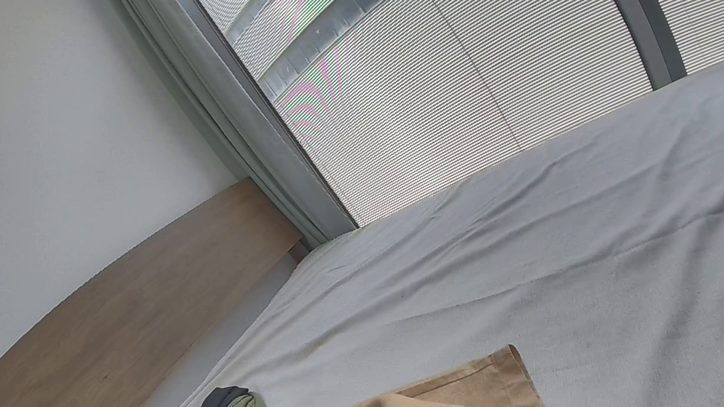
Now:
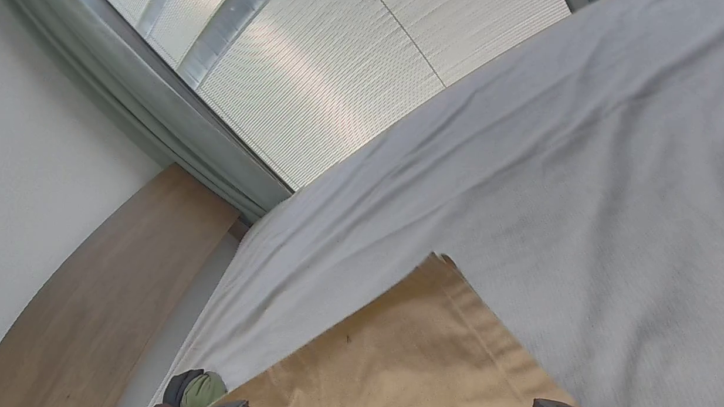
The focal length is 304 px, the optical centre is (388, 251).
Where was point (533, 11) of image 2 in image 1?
[611, 72]
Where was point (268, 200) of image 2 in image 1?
[331, 229]
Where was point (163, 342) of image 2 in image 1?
[207, 346]
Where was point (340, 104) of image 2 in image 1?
[415, 148]
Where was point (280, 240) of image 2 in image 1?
[339, 275]
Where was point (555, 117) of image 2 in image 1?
[633, 215]
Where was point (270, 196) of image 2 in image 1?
[333, 225]
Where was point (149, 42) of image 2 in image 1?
[237, 52]
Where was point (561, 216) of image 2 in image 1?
[627, 330]
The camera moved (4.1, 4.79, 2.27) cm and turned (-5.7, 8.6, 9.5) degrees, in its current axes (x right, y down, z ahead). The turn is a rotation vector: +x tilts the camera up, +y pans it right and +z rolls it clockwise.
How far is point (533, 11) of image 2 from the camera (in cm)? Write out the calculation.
Match in image 1: (611, 72)
Lens distortion: too large to triangulate
Estimated depth ≈ 80.8 cm
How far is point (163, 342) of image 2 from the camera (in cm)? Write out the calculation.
Match in image 1: (207, 346)
Lens distortion: too large to triangulate
Estimated depth ≈ 84.8 cm
